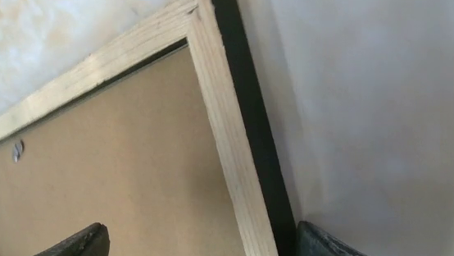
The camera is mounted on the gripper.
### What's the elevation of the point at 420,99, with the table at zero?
0.0 cm

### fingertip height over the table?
2.5 cm

